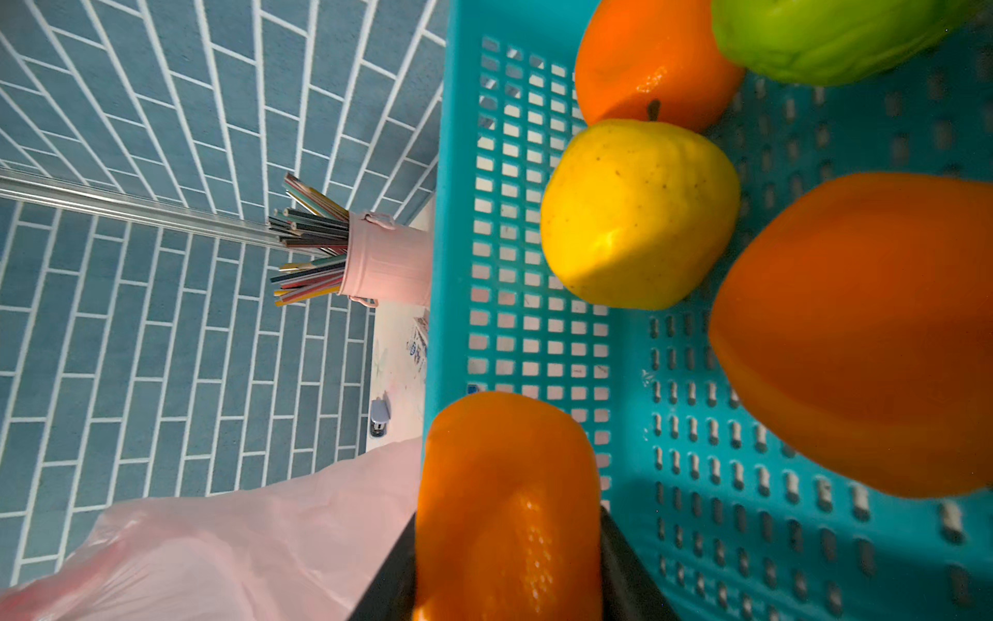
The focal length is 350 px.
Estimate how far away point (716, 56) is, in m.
0.133
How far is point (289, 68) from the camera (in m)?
0.354
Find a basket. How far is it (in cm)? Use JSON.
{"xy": [756, 535], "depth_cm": 13.6}
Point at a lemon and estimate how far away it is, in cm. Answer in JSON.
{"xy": [643, 192], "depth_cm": 11.8}
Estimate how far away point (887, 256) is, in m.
0.078
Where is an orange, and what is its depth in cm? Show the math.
Location: (508, 501)
Opposite edges: (417, 506), (599, 506)
Size in pixels = 599 - 417 = 182 px
Real size ~ 4.2 cm
Distance from the camera = focal length * real size / size in pixels = 350 * 4.2 / 182 = 8.1 cm
